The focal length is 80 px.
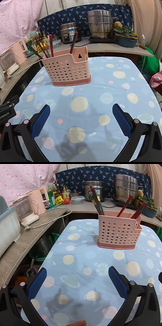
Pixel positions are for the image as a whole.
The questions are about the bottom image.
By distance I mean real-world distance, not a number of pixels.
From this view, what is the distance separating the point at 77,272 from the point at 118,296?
0.16m

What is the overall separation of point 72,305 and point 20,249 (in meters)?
0.30

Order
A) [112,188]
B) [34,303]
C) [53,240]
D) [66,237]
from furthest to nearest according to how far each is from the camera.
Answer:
[112,188], [53,240], [66,237], [34,303]

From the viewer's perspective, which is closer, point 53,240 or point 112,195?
point 53,240

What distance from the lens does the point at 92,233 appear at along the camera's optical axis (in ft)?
1.33

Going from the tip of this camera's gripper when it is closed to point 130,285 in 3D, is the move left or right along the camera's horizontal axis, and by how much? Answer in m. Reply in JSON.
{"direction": "right", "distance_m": 0.061}

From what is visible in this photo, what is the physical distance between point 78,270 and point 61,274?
6.2cm

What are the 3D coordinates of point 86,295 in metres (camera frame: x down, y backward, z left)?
(0.149, -0.191, -0.019)

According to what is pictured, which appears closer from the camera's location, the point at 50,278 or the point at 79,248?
the point at 50,278

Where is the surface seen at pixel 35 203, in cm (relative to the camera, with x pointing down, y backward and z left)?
(-33.7, -47.7, 37.1)

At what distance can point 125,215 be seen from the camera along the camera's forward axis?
0.854ft

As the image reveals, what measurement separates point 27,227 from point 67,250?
27.8cm

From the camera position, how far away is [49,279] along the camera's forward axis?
23.5 cm

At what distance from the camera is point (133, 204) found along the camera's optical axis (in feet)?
1.97

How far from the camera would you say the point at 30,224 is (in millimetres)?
438

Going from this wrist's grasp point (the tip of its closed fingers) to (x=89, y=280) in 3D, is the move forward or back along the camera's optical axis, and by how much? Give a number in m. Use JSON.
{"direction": "forward", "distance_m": 0.098}

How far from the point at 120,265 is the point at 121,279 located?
203 mm

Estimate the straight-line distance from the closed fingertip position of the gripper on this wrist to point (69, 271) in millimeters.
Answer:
143

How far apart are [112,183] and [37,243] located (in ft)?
3.81

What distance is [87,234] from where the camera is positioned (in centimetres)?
40.1

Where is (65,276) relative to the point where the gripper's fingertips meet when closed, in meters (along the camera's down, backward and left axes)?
(0.072, -0.114, 0.047)

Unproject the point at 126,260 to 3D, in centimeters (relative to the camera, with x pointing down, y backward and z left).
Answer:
(5.9, -26.0, -18.2)

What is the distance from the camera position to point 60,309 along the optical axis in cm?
15.9

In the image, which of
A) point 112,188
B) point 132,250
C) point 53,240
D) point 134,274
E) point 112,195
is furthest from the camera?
point 112,195

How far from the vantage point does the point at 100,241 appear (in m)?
0.31

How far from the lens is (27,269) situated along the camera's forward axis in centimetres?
47.8
